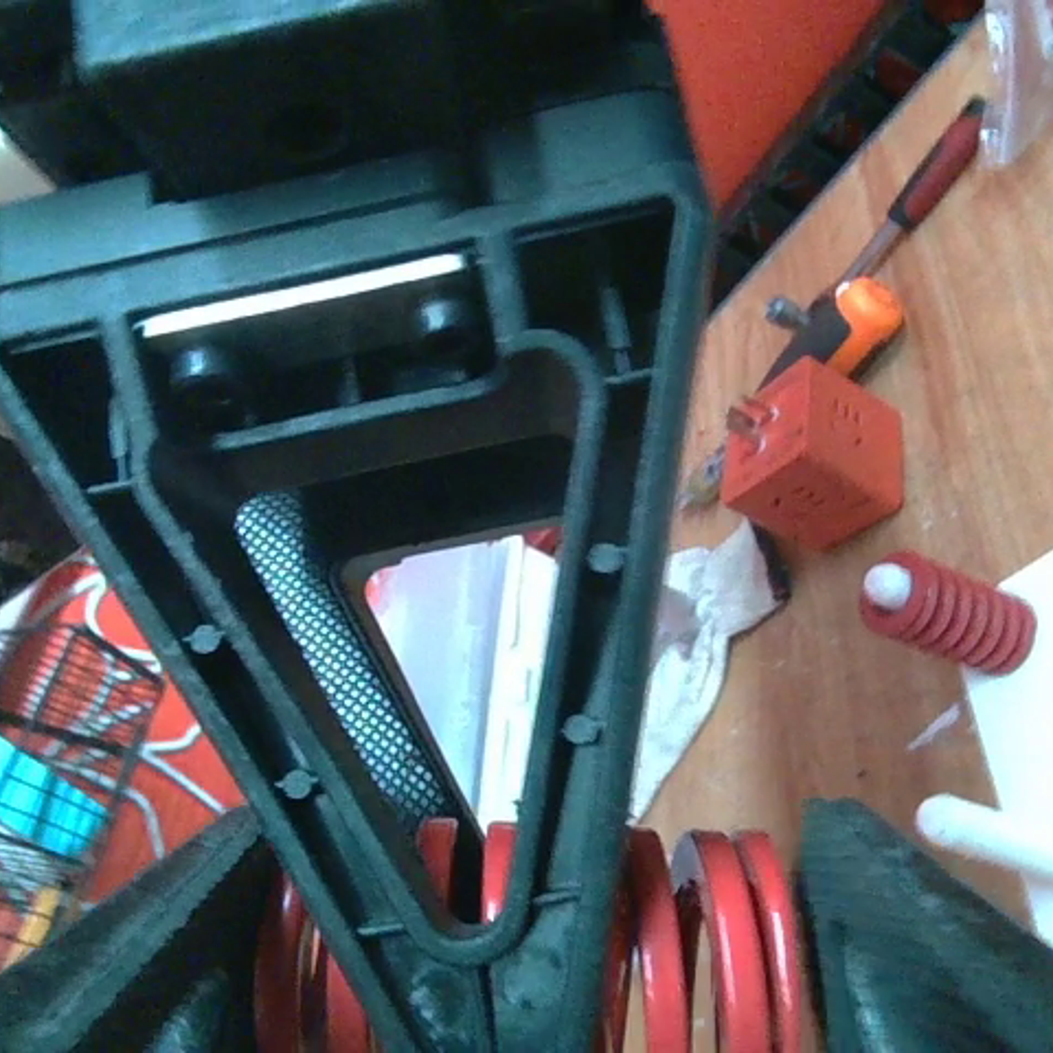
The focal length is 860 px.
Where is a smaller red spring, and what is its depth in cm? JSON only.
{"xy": [961, 619], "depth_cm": 27.4}
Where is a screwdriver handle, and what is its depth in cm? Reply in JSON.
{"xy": [955, 148], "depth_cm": 42.9}
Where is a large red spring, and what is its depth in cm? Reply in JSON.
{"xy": [722, 887], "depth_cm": 8.0}
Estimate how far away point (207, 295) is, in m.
0.069
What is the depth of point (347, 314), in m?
0.072
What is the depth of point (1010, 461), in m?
0.342
